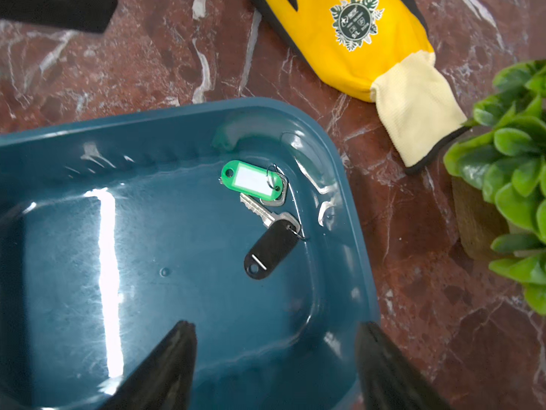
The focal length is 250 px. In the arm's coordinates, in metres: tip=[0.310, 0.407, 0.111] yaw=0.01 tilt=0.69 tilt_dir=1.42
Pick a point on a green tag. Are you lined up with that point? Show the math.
Green tag: pixel (253, 181)
Where the gripper would land if it went straight down: (259, 289)
Offset right in the image ≈ -0.006 m
Offset up in the image ≈ 0.075 m
Image right, in the arm's axes = (cos(yaw), sin(yaw)) = (cos(0.01), sin(0.01)) = (1.000, 0.010)
Image up, in the arm's axes = (-sin(yaw), cos(yaw)) = (-0.010, 1.000)
Move = offset right × image right + offset up × image up = -0.006 × (1.000, 0.010) + 0.075 × (-0.010, 1.000) = (-0.007, 0.075) m
Target = tip + move = (0.310, 0.407) + (-0.007, 0.075) = (0.303, 0.482) m
Length of the move = √((-0.007)² + 0.075²) = 0.075 m
Lined up (within 0.02 m)? 0.075 ≥ 0.02, so no
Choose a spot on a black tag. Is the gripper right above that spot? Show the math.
Black tag: pixel (271, 249)
Where the gripper would land if it went straight down: (259, 289)
Offset right in the image ≈ 0.008 m
Offset up in the image ≈ 0.027 m
Image right, in the arm's axes = (cos(yaw), sin(yaw)) = (cos(0.01), sin(0.01)) = (1.000, 0.010)
Image up, in the arm's axes = (-sin(yaw), cos(yaw)) = (-0.010, 1.000)
Move = offset right × image right + offset up × image up = 0.008 × (1.000, 0.010) + 0.027 × (-0.010, 1.000) = (0.008, 0.027) m
Target = tip + move = (0.310, 0.407) + (0.008, 0.027) = (0.318, 0.434) m
Length of the move = √(0.008² + 0.027²) = 0.028 m
Lined up (within 0.02 m)? 0.028 ≥ 0.02, so no
